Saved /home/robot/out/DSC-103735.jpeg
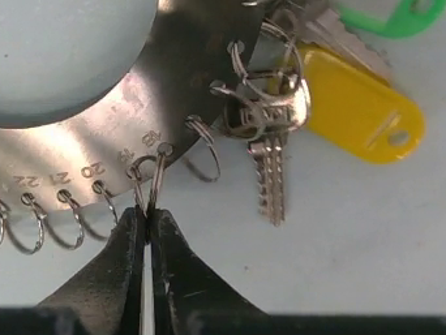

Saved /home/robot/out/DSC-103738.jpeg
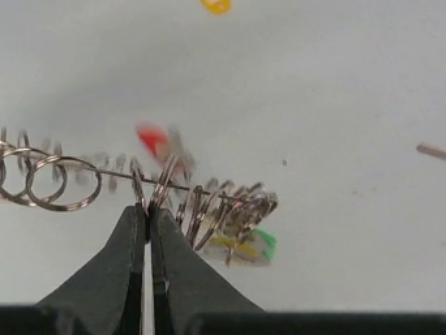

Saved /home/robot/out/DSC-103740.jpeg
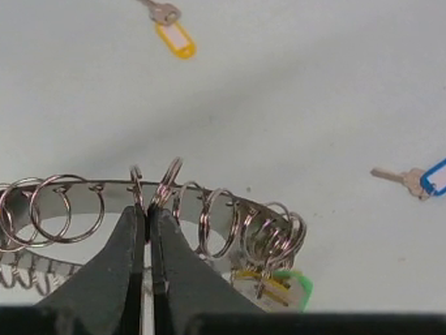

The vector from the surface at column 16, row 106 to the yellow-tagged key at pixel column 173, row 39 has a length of 0.155 metres.
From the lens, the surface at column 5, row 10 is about 0.447 metres away.
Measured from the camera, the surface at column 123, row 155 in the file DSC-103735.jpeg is 0.154 metres away.
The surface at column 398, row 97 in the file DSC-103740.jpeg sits 0.488 metres from the camera.
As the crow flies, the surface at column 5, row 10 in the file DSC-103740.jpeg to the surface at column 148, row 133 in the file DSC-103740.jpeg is 0.181 metres.
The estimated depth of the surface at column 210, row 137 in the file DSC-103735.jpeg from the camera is 0.153 metres.
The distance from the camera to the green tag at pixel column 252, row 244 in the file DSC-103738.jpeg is 0.374 metres.
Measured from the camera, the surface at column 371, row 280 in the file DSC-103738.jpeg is 0.385 metres away.
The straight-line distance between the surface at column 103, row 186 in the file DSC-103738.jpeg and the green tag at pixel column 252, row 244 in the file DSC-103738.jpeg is 0.115 metres.
